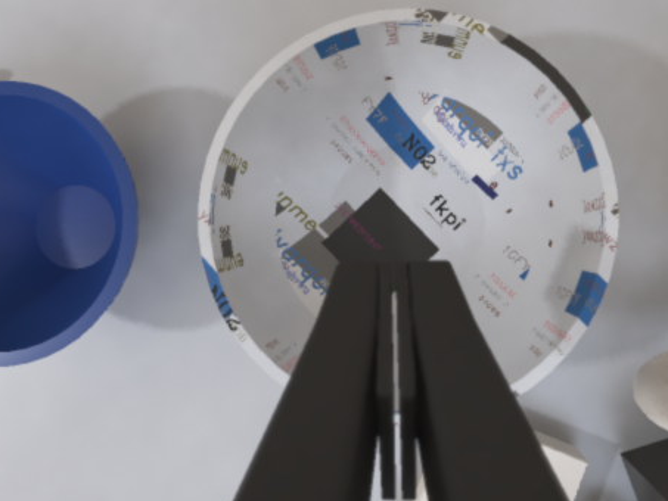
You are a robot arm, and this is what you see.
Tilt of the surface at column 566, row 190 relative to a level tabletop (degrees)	69
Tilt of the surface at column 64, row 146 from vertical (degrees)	36
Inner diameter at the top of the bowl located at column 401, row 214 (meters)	0.110
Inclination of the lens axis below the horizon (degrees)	81
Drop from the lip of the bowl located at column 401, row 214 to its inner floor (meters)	0.047
